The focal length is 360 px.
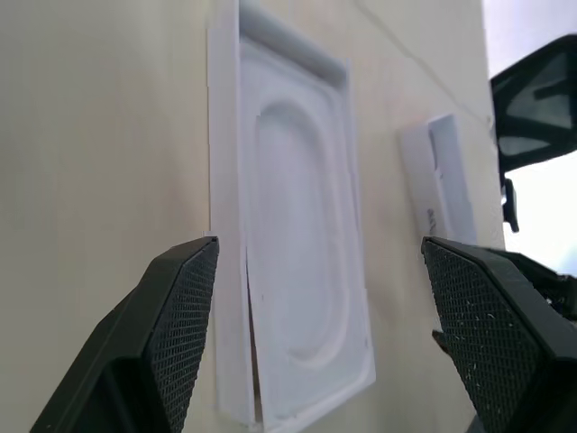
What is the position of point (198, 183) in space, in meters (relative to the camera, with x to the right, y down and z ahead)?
(-0.038, -0.014, 0.149)

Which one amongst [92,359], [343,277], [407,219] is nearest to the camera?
[92,359]

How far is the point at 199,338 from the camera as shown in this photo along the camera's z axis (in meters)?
0.085

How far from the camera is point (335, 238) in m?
0.210

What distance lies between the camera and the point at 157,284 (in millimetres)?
69

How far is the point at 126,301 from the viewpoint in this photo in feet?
0.214

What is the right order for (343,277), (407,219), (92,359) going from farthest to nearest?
(407,219)
(343,277)
(92,359)

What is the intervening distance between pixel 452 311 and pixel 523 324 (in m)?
0.026

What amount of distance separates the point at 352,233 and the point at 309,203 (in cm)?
3.5

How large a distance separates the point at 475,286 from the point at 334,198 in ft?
0.456

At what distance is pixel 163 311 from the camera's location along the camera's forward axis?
64mm

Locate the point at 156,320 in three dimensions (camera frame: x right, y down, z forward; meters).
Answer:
(-0.023, 0.018, 0.062)

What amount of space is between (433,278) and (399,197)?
0.229 meters

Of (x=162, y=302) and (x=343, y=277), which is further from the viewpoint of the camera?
(x=343, y=277)

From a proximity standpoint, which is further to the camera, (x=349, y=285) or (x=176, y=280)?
(x=349, y=285)

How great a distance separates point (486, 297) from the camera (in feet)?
0.235

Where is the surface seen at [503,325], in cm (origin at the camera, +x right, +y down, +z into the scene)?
(4.0, 2.0, 6.6)

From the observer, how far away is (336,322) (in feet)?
0.657

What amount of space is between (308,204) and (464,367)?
12.7 cm

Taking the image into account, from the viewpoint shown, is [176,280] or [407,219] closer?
[176,280]

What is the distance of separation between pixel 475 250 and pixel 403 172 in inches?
10.21

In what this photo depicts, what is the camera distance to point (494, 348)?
0.068m

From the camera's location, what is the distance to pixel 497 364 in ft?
0.221
